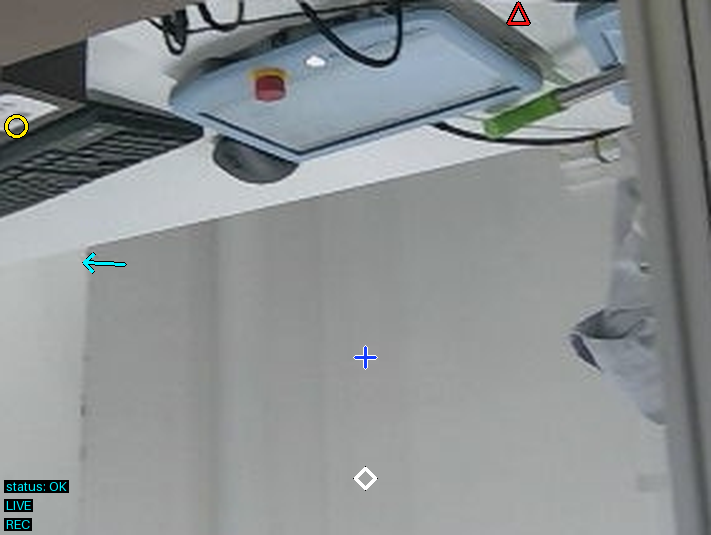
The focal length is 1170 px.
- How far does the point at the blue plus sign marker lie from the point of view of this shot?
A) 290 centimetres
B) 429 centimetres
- A
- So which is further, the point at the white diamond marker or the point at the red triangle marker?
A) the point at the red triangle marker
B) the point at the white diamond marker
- B
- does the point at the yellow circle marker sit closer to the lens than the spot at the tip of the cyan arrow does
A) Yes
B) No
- A
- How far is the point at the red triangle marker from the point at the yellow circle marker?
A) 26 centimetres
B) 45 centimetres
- B
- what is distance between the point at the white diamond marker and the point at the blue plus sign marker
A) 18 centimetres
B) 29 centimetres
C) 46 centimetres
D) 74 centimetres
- B
